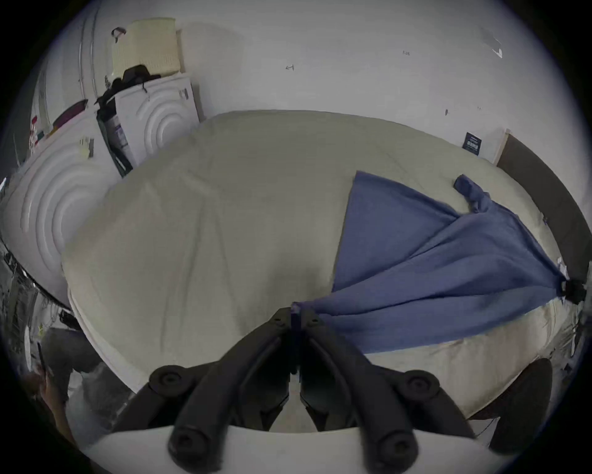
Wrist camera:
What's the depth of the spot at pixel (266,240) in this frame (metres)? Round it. 0.21
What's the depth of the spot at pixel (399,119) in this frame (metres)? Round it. 0.78
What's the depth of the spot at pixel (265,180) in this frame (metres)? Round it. 0.30
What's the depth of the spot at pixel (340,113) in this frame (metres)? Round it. 0.84
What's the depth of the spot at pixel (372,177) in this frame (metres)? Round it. 0.28
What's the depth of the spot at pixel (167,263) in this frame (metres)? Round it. 0.19
